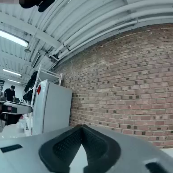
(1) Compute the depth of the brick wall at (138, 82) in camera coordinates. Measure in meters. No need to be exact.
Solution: 0.72 m
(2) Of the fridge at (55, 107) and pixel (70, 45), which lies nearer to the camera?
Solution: The fridge at (55, 107)
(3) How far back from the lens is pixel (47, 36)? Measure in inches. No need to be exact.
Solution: 57 in
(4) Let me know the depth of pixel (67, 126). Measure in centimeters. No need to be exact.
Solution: 109 cm
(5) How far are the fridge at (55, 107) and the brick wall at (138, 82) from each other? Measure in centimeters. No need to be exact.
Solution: 122 cm
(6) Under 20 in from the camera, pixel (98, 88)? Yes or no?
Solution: No
